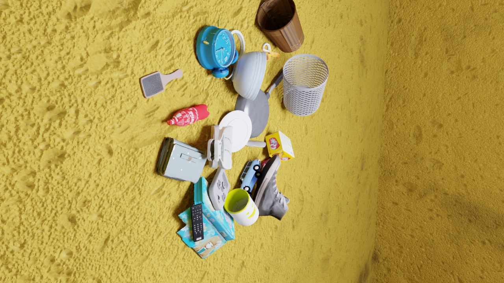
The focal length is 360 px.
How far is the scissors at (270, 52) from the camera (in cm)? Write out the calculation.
Opposite edges: (262, 44), (280, 56)
Actual size parallel to the image plane ≈ 7.5 cm
Size in the image = √((280 − 262)² + (56 − 44)²) = 22 px
Distance from the camera = focal length × actual size / size in the image = 360 × 7.5 / 22 = 122.7 cm
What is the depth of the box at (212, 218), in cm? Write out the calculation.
Opposite edges: (195, 183), (233, 239)
Actual size parallel to the image plane ≈ 19.5 cm
Size in the image = √((233 − 195)² + (239 − 183)²) = 68 px
Distance from the camera = focal length × actual size / size in the image = 360 × 19.5 / 68 = 103.2 cm
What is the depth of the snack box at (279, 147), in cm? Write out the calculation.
Opposite edges: (278, 130), (285, 160)
Actual size parallel to the image plane ≈ 11.4 cm
Size in the image = √((285 − 278)² + (160 − 130)²) = 31 px
Distance from the camera = focal length × actual size / size in the image = 360 × 11.4 / 31 = 132.4 cm
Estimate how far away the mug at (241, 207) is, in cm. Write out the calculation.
Opposite edges: (229, 191), (254, 222)
Actual size parallel to the image plane ≈ 12.4 cm
Size in the image = √((254 − 229)² + (222 − 191)²) = 40 px
Distance from the camera = focal length × actual size / size in the image = 360 × 12.4 / 40 = 111.6 cm
